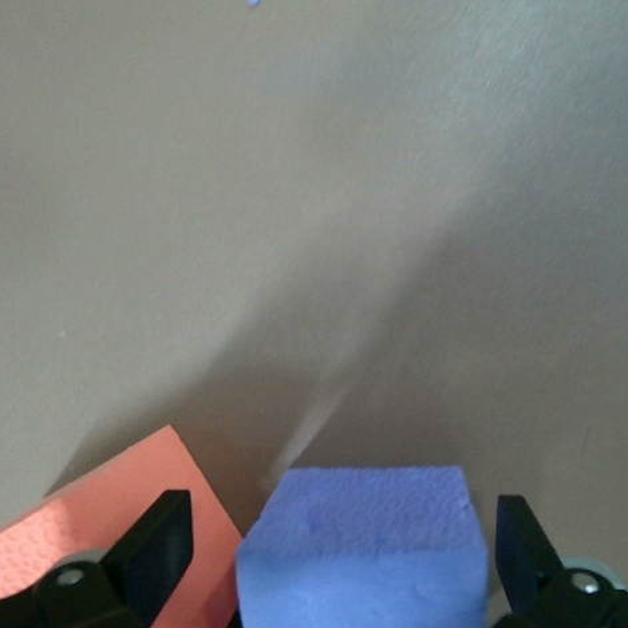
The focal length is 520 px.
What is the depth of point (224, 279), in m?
0.177
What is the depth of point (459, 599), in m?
0.122
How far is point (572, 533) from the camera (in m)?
0.179
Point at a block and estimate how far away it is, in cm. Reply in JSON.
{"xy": [360, 555], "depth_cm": 12.2}
